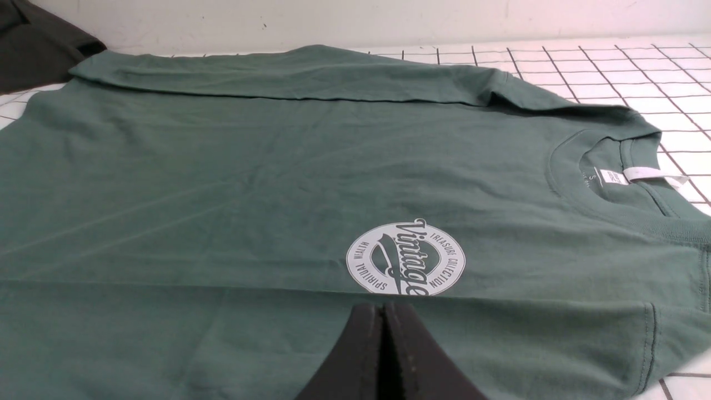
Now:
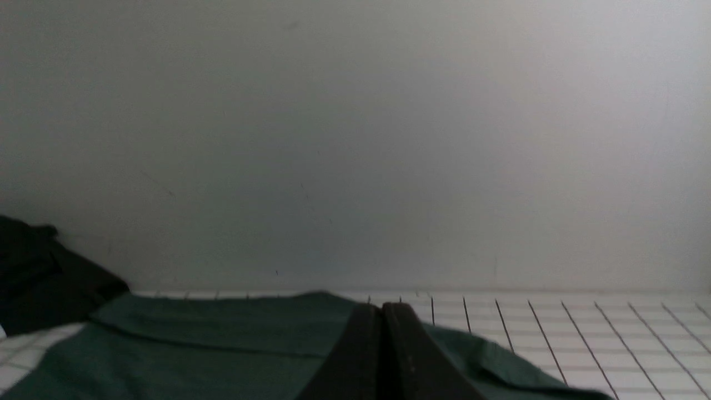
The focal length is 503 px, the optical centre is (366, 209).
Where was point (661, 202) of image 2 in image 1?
out of view
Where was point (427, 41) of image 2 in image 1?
out of view
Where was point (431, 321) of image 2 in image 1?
[437, 65]
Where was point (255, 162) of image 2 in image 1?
out of view
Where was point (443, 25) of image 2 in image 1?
out of view
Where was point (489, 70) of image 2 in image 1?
out of view
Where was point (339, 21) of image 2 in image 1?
out of view
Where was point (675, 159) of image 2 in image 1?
out of view
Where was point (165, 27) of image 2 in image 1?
out of view
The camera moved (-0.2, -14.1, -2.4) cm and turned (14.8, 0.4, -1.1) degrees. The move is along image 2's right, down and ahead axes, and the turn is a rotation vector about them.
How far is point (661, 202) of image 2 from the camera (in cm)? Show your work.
In image 1: out of view, so can't triangulate
Estimated depth ≈ 58.5 cm
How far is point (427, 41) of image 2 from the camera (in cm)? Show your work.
In image 1: out of view, so can't triangulate
Estimated depth ≈ 52.1 cm
